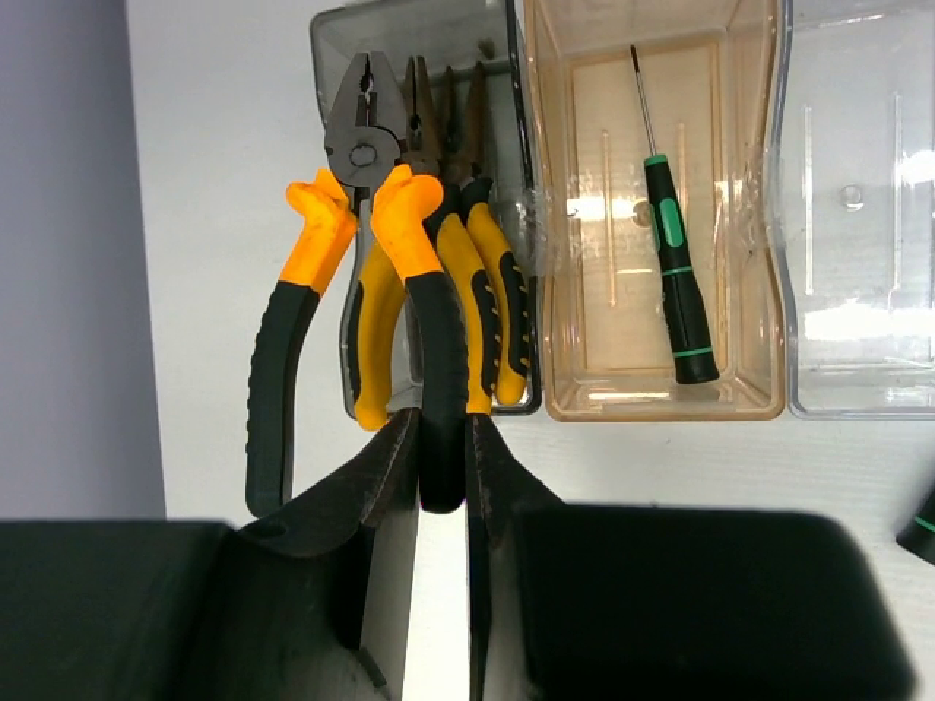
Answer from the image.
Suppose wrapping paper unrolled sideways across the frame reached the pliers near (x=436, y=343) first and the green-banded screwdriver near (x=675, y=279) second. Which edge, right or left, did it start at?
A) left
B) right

A

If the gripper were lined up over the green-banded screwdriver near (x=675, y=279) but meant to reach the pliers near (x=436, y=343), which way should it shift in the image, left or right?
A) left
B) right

A

